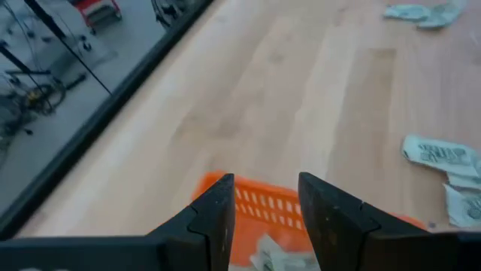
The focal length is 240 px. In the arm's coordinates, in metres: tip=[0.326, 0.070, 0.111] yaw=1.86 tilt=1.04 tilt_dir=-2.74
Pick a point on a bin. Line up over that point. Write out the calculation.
Bin: at (279, 255)
Where the gripper would land: (281, 246)
Offset right in the image ≈ -0.001 m
Offset up in the image ≈ -0.009 m
Image right, in the arm's axes = (cos(yaw), sin(yaw)) = (cos(1.86), sin(1.86)) = (-0.285, 0.958)
Image up, in the arm's axes = (-sin(yaw), cos(yaw)) = (-0.958, -0.285)
Move = offset right × image right + offset up × image up = -0.001 × (-0.285, 0.958) + (-0.009) × (-0.958, -0.285) = (0.009, 0.002) m
New position = tip + move = (0.326, 0.070) + (0.009, 0.002) = (0.335, 0.072) m
Length of the move = √(0.009² + 0.002²) = 0.009 m
Lined up before the move (within 0.02 m)? 0.009 < 0.02, so yes
